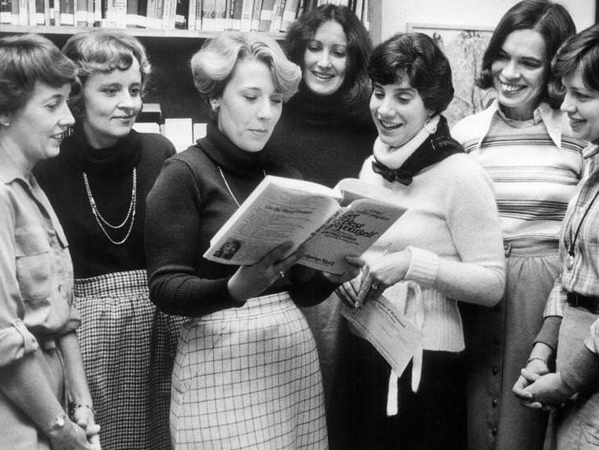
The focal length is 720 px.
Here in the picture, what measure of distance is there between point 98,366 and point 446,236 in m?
0.99

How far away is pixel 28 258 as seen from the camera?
1.51 metres

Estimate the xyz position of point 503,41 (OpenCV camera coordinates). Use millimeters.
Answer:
(601, -541, 2116)

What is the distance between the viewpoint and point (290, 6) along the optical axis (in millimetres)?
2717

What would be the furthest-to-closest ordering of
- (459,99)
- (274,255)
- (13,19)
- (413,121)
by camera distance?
(459,99), (13,19), (413,121), (274,255)

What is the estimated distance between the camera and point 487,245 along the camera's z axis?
186cm

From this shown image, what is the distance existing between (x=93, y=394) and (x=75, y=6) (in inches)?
55.5

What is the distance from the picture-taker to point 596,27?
1.66 meters

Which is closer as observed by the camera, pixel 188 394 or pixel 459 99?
pixel 188 394

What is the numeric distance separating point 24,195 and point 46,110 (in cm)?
19

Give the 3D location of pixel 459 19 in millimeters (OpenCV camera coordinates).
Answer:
(701, -898, 3150)

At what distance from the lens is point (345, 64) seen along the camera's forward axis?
94.0 inches

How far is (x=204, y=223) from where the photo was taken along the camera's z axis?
1.62 metres

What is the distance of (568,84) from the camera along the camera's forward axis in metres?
1.67

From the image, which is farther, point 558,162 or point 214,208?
point 558,162

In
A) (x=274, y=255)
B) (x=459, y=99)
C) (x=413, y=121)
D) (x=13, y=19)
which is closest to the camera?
(x=274, y=255)

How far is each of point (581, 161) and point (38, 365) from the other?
4.98 ft

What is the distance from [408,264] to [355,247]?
0.25m

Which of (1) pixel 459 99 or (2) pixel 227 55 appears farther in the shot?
(1) pixel 459 99

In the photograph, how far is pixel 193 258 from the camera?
5.28ft

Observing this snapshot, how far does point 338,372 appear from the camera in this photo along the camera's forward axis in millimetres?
2188

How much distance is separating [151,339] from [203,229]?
1.76ft

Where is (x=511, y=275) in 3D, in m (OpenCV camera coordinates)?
(0.59, 0.14, 2.00)
